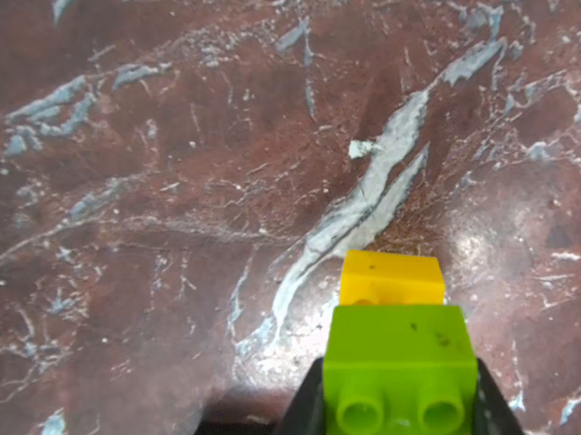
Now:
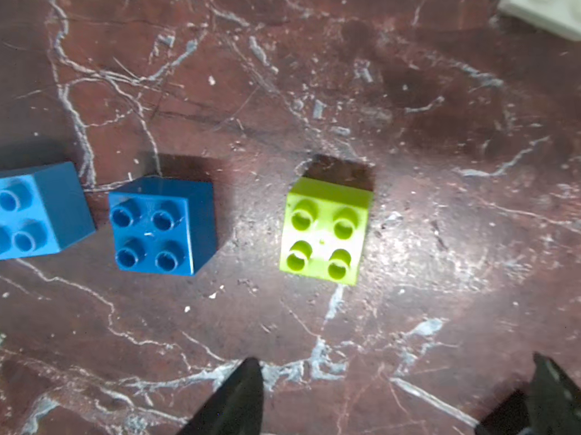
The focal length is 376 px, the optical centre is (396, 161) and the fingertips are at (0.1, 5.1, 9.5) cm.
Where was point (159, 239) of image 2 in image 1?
out of view
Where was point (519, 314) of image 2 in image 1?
[121, 348]
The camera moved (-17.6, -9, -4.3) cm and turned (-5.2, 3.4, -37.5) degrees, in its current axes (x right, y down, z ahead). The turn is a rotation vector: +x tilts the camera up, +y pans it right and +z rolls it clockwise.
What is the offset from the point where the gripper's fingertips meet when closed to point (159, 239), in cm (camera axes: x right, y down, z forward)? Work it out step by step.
In image 1: out of view, so can't triangulate
Depth ~ 15.0 cm
Right of the camera ~ -9.5 cm
Down from the camera ~ 2.9 cm
Offset = (right, down, depth) - fingertips = (-9.5, 2.9, 15.0) - (0.1, 5.1, 9.5) = (-9.6, -2.2, 5.5) cm
Is that point where the fingertips would close? no
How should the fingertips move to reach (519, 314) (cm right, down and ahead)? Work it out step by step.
In image 1: (121, 348)
Lens distortion: small
Without the rotation = (121, 348) rotated by (5.2, -3.4, 37.5) degrees = (42, 102)
Shift in x = 42 - 519 = -477 px
Pixels from centre = 42 - 396 = -354 px
Depth = (focal length * move right - pixels from centre * move ahead) / shift = (376 * (-17.6) - (-354) * (-4.3)) / (-477) = (-6617.6 - 1522.2) / (-477) = -8139.8 / (-477) = 17.1 cm
Right of the camera ~ 5.6 cm
Down from the camera ~ 6.5 cm
Offset = (right, down, depth) - fingertips = (5.6, 6.5, 17.1) - (0.1, 5.1, 9.5) = (5.5, 1.4, 7.6) cm
Is that point where the fingertips would close? no
